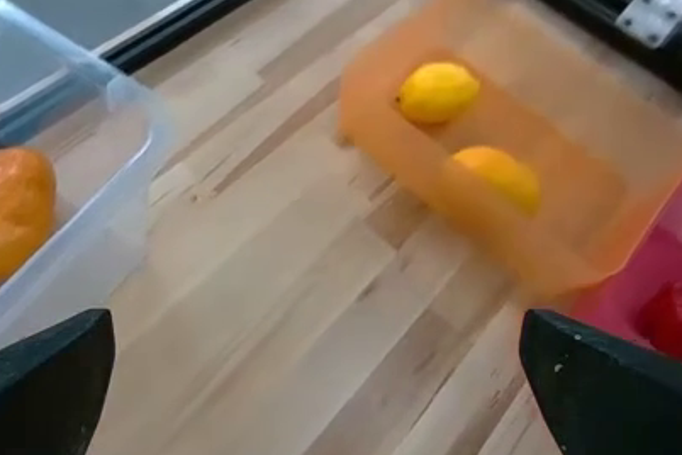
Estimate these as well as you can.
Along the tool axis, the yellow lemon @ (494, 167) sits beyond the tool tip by 322mm.
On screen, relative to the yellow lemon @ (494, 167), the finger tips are lower.
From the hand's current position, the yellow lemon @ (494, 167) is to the right.
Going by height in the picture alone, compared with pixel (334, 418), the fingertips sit higher.
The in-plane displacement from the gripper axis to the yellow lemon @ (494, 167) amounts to 159mm to the right and 35mm down.
